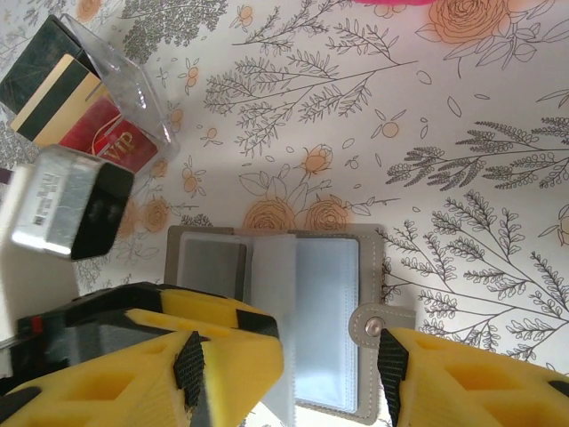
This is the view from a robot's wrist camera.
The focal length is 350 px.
Is the gap between the camera and the darker sleeve seen at (213, 267) smaller than 0.49 metres? (yes/no) -> yes
Which object has the greater depth, the credit cards seen at (75, 98) or the spot at (180, 311)? -> the credit cards seen at (75, 98)
Is the spot at (146, 324) located more distant from the camera compared to the spot at (132, 267)? (yes/no) -> no
